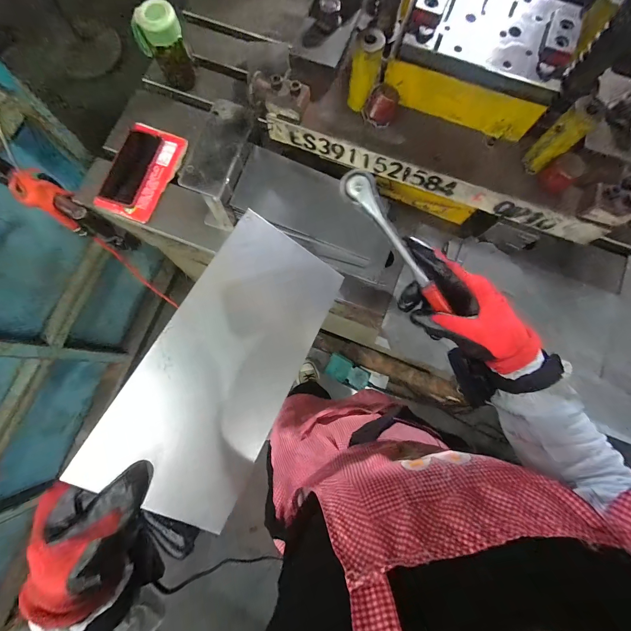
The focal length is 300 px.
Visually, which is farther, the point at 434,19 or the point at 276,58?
the point at 276,58

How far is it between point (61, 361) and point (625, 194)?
1.49 m

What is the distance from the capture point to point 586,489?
0.950 feet

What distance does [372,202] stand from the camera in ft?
0.88

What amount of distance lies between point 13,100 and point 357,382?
1282mm

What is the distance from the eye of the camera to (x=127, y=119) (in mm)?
651

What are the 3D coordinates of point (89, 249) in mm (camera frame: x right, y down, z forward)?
(-775, -228, 1021)

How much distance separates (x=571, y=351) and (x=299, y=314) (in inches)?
22.77

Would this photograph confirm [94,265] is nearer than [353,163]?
No

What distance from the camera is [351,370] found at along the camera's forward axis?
1265 millimetres

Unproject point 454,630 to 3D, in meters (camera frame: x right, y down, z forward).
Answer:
(0.163, 0.369, 0.349)

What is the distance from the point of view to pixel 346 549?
0.20m

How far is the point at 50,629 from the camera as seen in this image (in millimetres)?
204

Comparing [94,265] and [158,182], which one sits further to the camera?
[94,265]

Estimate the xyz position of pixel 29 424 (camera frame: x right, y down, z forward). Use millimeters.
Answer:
(-952, 363, 992)

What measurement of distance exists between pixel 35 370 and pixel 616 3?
1.54 meters

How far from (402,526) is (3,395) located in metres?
1.23

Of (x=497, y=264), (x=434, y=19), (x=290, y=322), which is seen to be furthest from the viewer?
(x=497, y=264)

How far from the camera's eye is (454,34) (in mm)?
422

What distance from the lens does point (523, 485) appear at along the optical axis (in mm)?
216

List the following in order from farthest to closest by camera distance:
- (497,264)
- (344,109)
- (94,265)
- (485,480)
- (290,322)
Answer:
1. (94,265)
2. (497,264)
3. (344,109)
4. (290,322)
5. (485,480)

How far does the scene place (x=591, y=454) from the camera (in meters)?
0.30

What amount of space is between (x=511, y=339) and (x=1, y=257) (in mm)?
1157
